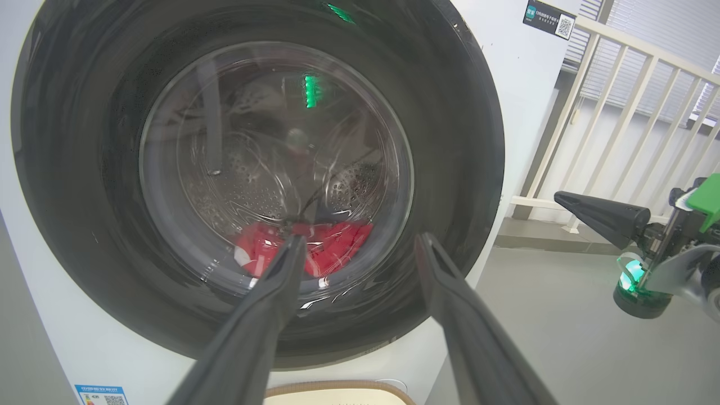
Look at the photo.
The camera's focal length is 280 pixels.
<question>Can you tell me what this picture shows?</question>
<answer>A gripper's two dark fingers are in front of a white front-loading washing machine with red fabric inside, while another robotic gripper and a white railing are visible on the right.</answer>
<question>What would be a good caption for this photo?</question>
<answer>A robot gripper faces a front-loading washing machine.</answer>
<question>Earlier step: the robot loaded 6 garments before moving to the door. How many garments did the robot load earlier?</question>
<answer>6 garments</answer>
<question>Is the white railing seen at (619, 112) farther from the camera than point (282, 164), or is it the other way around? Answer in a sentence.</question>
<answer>Between the white railing seen at (619, 112) and point (282, 164), the object deeper in the scene is the white railing seen at (619, 112).</answer>
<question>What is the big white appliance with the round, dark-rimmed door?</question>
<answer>A front-loading washing machine</answer>
